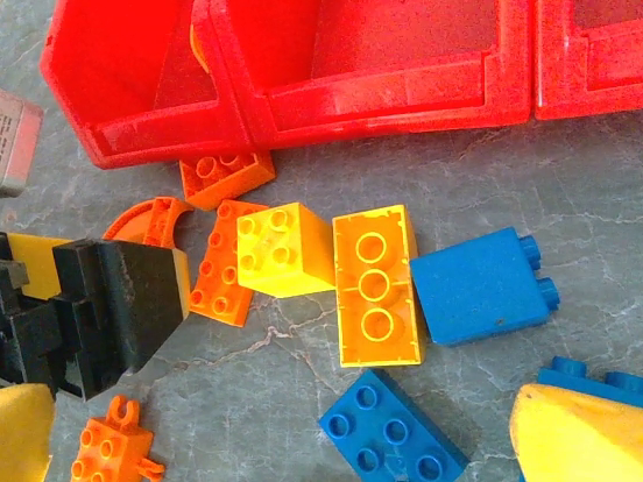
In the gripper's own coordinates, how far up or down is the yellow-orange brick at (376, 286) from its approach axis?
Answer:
The TCP, moving up or down in the gripper's own frame to center on the yellow-orange brick at (376, 286), needs to go 1.2 inches down.
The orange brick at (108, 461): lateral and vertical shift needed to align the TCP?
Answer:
Shift it 3.5 inches to the left and 5.2 inches down.
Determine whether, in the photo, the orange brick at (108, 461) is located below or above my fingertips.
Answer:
The orange brick at (108, 461) appears below the fingertips in the photo.
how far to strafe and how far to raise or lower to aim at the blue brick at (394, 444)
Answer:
Translate 1.6 inches to the right and 2.7 inches down.
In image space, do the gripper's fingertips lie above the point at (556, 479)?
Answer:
Yes.
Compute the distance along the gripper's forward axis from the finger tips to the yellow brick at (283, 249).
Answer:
Still 3.9 inches.
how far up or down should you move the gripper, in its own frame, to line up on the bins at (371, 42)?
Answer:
Around 2.3 inches up, I think.
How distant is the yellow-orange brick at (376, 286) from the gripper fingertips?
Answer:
About 4.1 inches straight-line.
